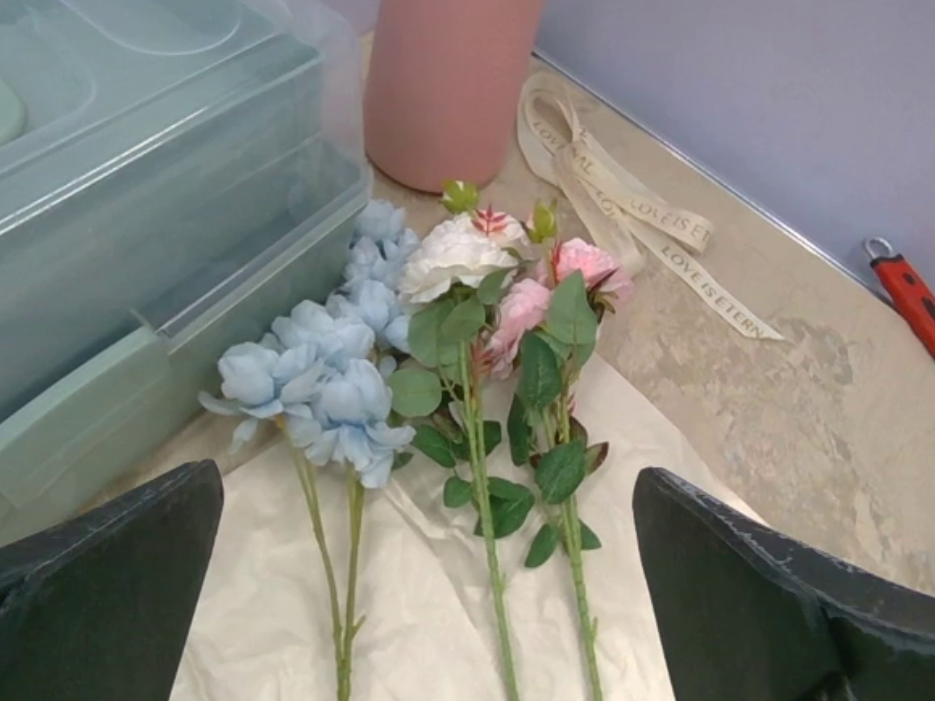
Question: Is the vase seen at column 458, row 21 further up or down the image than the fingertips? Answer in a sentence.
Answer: In the image, the vase seen at column 458, row 21 appears further up.

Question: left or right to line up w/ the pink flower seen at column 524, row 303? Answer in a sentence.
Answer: Relative to the gripper, the pink flower seen at column 524, row 303 is on the right.

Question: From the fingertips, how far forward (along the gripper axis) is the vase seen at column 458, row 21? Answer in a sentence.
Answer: Looking down the gripper's axis, the fingertips are behind the vase seen at column 458, row 21 by 38.6cm.

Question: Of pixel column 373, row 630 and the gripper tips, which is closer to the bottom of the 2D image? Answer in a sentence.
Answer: Pixel column 373, row 630 is nearer the bottom of the 2D image than the gripper tips.

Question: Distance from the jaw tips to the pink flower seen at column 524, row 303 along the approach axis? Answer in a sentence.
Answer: The remaining forward travel before the fingers are even with the pink flower seen at column 524, row 303 is 25.5cm.

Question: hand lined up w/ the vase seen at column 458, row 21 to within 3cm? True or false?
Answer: false

